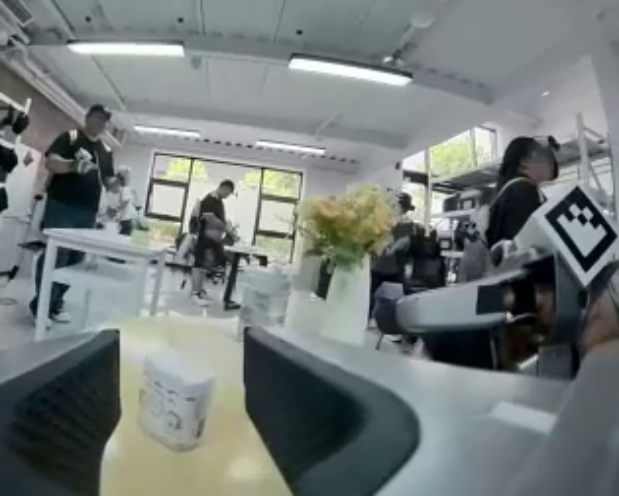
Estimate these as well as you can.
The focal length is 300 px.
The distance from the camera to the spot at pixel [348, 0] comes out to 7.1 ft.
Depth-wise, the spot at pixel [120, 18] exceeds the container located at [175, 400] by 5.7 ft.
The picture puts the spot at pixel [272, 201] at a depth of 18.2 ft.
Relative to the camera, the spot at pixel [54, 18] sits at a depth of 5.5 ft.
